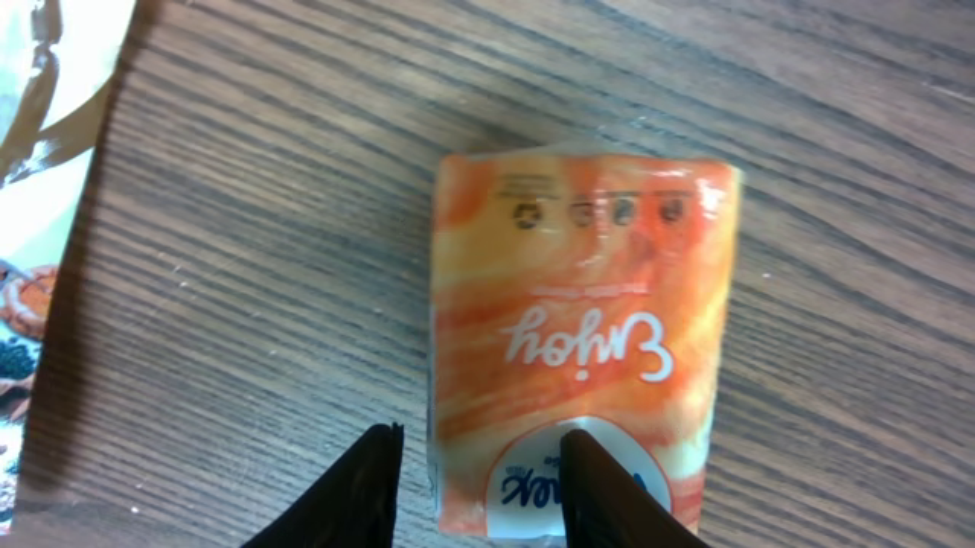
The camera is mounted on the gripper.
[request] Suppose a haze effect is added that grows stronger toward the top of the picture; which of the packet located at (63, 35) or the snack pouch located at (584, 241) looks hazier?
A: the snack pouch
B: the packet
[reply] B: the packet
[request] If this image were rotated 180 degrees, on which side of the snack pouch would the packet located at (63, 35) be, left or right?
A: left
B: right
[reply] B: right
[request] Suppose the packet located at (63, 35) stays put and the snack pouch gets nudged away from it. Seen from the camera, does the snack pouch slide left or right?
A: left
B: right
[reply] B: right
